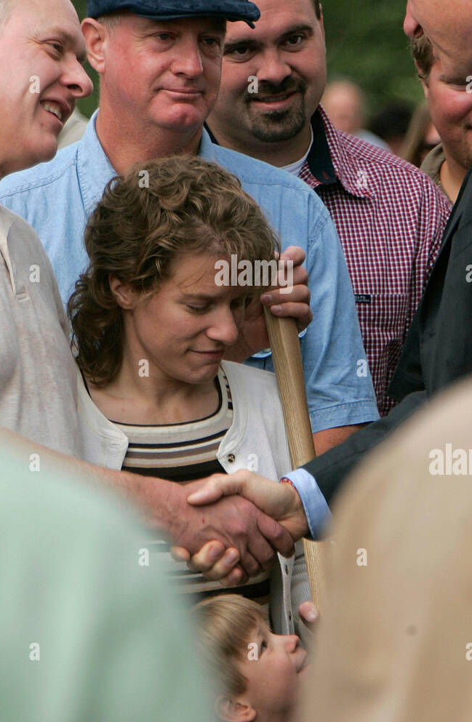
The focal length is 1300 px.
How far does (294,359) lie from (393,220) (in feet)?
2.78

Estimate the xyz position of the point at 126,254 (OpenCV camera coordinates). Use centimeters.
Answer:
(-25, -24, 298)

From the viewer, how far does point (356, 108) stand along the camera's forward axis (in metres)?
8.65

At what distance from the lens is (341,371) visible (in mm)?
3352

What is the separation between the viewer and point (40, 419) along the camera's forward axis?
265cm

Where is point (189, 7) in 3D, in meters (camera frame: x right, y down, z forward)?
(-0.11, -0.86, 3.14)

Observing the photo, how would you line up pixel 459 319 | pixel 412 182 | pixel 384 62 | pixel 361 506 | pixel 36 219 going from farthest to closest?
pixel 384 62, pixel 412 182, pixel 36 219, pixel 459 319, pixel 361 506

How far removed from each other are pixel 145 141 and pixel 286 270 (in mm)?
533

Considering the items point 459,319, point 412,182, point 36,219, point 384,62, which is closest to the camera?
point 459,319

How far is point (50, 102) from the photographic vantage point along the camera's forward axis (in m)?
2.76

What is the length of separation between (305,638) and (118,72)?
4.82ft

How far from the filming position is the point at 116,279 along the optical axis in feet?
9.93

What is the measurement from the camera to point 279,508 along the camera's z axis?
298cm

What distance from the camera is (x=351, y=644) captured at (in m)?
0.82

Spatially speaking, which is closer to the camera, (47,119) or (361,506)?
(361,506)

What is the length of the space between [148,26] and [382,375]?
1.19m

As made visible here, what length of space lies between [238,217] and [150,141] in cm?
44

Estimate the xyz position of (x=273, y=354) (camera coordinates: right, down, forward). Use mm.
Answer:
(92, -16, 3163)

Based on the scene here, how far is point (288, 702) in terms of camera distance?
9.32 ft

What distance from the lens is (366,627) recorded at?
80cm

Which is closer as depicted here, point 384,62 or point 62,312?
point 62,312

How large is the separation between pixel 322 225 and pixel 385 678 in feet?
8.90

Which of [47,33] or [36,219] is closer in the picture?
[47,33]
